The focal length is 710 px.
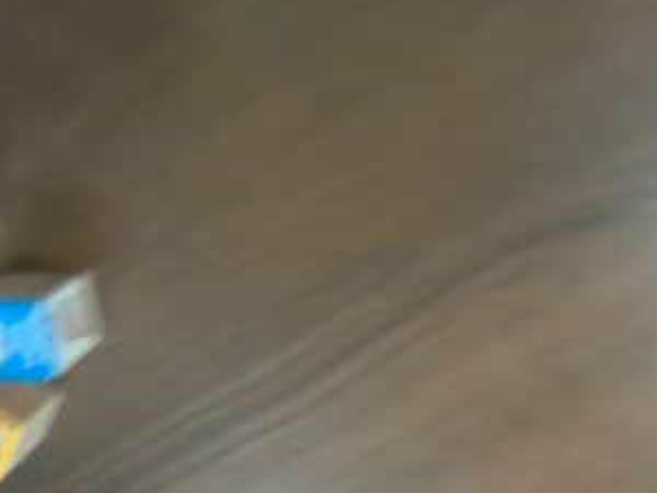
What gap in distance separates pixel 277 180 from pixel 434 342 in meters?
0.086

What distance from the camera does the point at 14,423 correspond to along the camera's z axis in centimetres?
28.9

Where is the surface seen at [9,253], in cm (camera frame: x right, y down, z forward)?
(-11.9, 0.3, 29.9)

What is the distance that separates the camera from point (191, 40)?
0.855 feet

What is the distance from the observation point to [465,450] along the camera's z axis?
291 mm

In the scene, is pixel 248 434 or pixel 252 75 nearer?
pixel 252 75

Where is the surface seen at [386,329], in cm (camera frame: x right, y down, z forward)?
(2.4, 3.3, 28.1)

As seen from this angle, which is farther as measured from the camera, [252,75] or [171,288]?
[171,288]

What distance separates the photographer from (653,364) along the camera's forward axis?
0.867ft

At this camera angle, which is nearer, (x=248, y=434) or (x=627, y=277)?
(x=627, y=277)

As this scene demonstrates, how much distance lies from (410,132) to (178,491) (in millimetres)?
188

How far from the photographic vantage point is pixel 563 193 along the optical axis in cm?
25.1

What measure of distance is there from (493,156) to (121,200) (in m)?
0.139

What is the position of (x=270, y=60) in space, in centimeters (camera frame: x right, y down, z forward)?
(-1.8, -6.4, 25.7)

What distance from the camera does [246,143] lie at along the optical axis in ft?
0.879

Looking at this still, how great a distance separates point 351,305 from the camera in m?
0.280

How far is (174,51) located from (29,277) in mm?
103

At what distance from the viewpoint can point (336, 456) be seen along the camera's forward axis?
0.303m

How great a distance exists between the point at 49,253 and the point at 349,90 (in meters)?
0.132

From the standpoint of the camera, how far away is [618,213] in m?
0.249

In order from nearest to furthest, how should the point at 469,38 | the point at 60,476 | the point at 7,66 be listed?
1. the point at 469,38
2. the point at 7,66
3. the point at 60,476

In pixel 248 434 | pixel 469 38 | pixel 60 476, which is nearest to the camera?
pixel 469 38

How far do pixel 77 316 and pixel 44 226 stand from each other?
3.6cm
